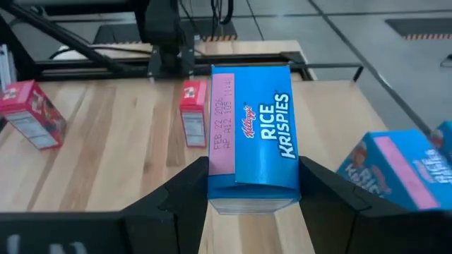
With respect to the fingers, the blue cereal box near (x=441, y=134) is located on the right.
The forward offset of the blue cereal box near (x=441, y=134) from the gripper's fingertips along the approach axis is 79 millimetres.
